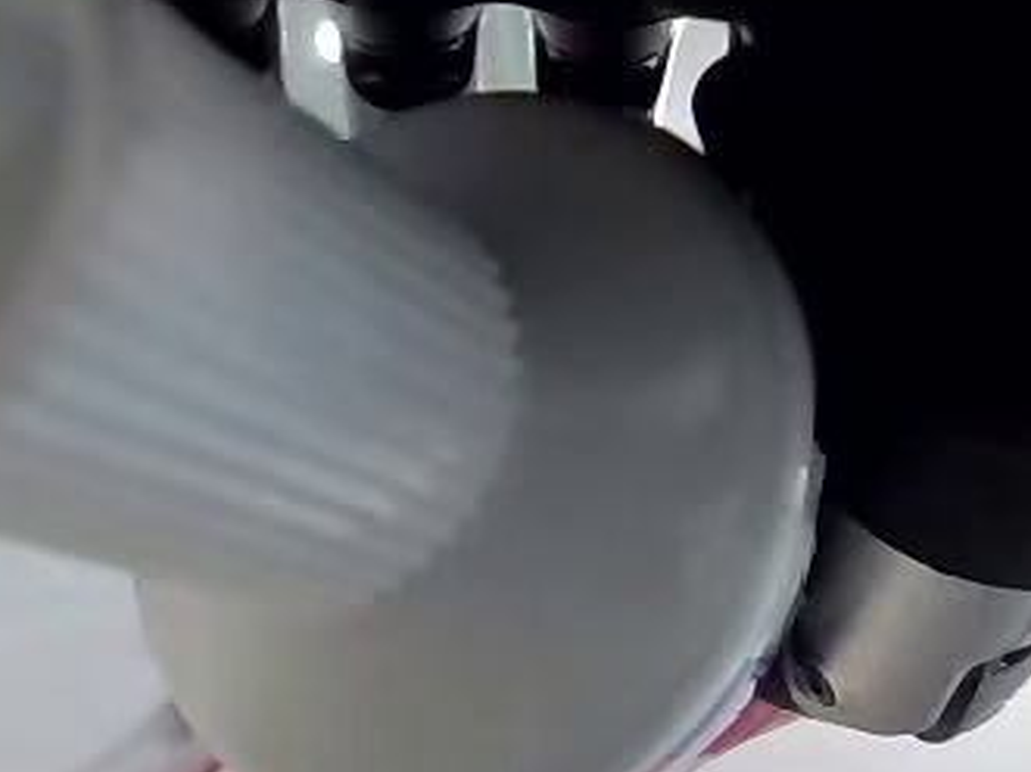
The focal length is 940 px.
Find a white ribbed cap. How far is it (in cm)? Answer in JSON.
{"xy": [70, 297], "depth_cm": 4.8}
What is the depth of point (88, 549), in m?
0.062
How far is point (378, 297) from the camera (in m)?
0.058
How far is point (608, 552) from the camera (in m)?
0.067
